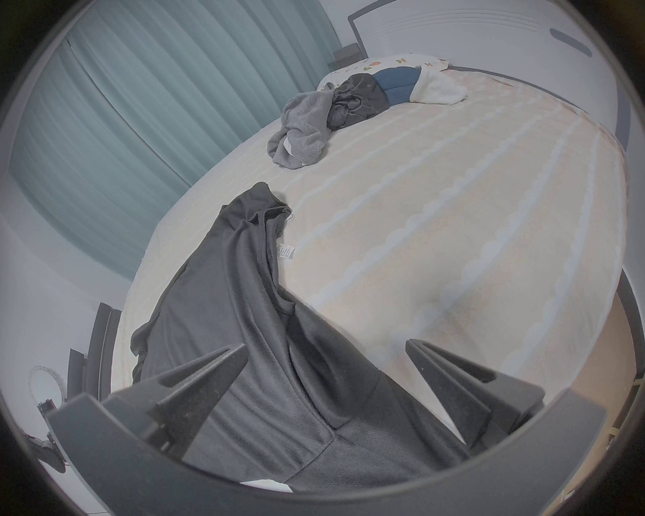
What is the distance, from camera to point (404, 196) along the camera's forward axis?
190mm

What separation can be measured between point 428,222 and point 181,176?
1.75 meters

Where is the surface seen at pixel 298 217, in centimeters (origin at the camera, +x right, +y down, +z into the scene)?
(-3.5, -5.9, 25.1)

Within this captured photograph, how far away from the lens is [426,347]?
0.08 meters

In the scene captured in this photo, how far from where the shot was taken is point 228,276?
0.772 feet

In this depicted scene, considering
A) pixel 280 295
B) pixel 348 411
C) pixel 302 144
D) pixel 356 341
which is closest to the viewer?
pixel 348 411

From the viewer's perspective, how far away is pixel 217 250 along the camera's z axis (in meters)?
0.29

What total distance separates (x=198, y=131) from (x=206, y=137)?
0.08 meters

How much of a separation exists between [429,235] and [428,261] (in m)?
0.03

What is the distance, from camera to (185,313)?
25.3 cm

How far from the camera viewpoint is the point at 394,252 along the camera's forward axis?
0.16 m

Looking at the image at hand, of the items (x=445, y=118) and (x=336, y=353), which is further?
(x=445, y=118)

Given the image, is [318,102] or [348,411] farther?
[318,102]

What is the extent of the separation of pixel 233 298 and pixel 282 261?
0.266 feet

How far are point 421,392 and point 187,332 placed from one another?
0.32m

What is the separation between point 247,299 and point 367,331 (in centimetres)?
14.5

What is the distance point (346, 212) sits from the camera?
21.6cm

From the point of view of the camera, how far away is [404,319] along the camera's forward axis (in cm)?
12.9

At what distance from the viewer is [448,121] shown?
0.23m

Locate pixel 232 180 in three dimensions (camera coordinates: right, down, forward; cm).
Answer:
(-29.8, -25.6, 51.2)

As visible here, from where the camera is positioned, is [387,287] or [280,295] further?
[280,295]

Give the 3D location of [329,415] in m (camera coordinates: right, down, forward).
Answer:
(0.006, 0.120, 0.105)

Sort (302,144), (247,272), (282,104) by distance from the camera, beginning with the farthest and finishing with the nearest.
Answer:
(282,104) > (302,144) > (247,272)
